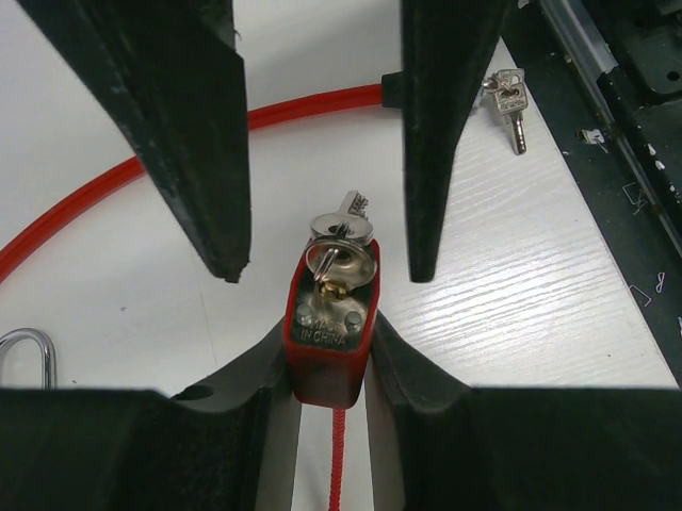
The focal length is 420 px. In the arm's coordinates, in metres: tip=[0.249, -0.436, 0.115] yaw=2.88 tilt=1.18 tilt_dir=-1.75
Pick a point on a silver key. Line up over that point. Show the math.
Silver key: at (342, 227)
Where the gripper would land: (333, 313)
Gap right in the image ≈ 0.014 m
Gap up in the image ≈ 0.010 m
Image right, in the arm's axes = (cos(yaw), sin(yaw)) = (cos(2.88), sin(2.88)) = (-0.966, 0.259)
Image up, in the arm's axes = (-sin(yaw), cos(yaw)) = (-0.259, -0.966)
Move = gap right × image right + gap up × image up = 0.014 × (-0.966, 0.259) + 0.010 × (-0.259, -0.966) = (-0.016, -0.006) m
New position = tip + move = (0.249, -0.436) + (-0.016, -0.006) = (0.233, -0.442) m
Distance to move = √((-0.016)² + (-0.006)²) = 0.017 m
Lined up before the move (within 0.02 m)? 0.017 < 0.02, so yes
